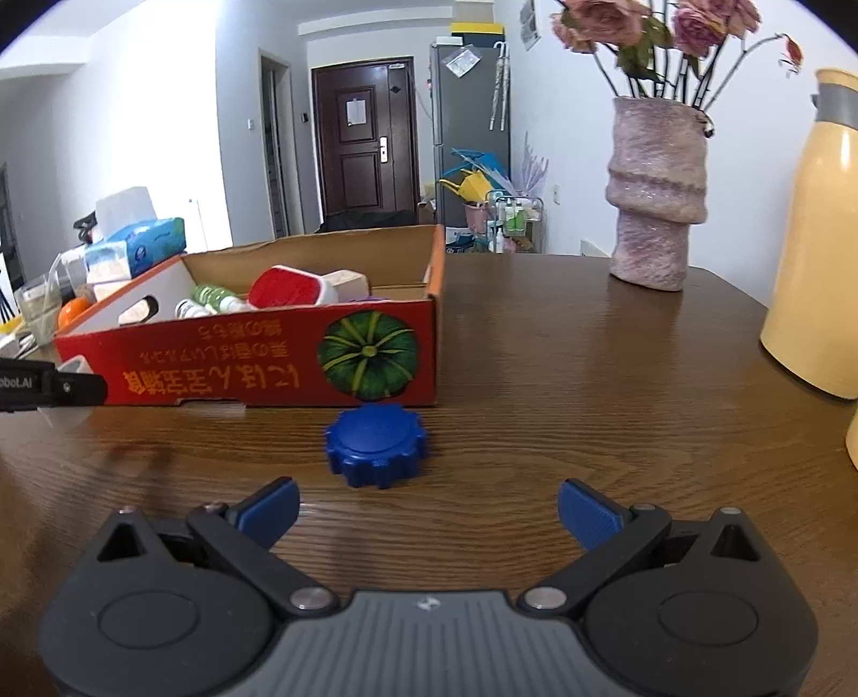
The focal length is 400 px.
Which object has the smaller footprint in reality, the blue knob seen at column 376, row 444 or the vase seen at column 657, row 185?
The blue knob.
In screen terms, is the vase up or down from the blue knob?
Up.
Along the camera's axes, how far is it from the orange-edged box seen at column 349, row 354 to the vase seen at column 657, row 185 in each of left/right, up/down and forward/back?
12 inches right; 8 inches up; 5 inches forward.
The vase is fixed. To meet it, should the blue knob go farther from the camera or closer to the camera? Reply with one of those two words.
Farther.
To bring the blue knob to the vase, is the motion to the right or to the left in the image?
Right.
